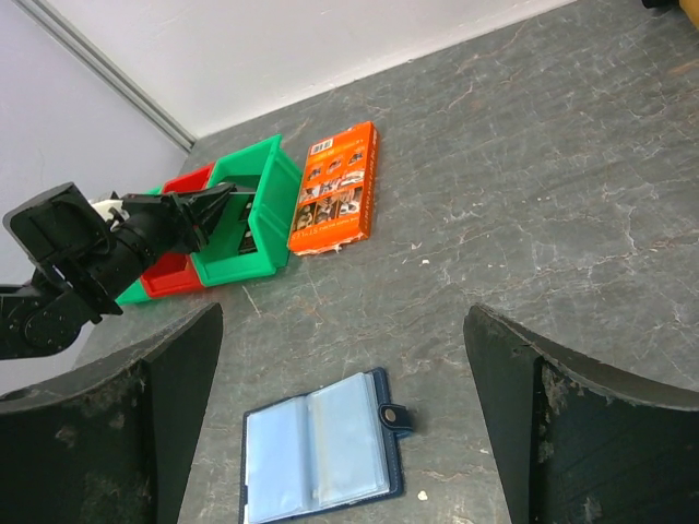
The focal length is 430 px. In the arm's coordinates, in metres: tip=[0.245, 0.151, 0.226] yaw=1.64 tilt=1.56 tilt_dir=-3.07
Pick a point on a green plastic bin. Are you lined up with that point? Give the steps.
Green plastic bin: pixel (280, 185)
Spot straight below the gripper: (508, 454)
Error right in the picture ≈ -0.182 m
Error up in the picture ≈ 0.327 m
Picture right, in the arm's axes = (cos(yaw), sin(yaw)) = (cos(1.64), sin(1.64)) = (-0.069, 0.998)
Picture up, in the arm's axes = (-sin(yaw), cos(yaw)) = (-0.998, -0.069)
Move = error right × picture right + error up × picture up = -0.182 × (-0.069, 0.998) + 0.327 × (-0.998, -0.069) = (-0.314, -0.204) m
Goal = tip + move = (0.245, 0.151) + (-0.314, -0.204) = (-0.069, -0.053) m
Length of the move = √((-0.314)² + (-0.204)²) = 0.374 m
Lined up (within 0.02 m)? 0.374 ≥ 0.02, so no
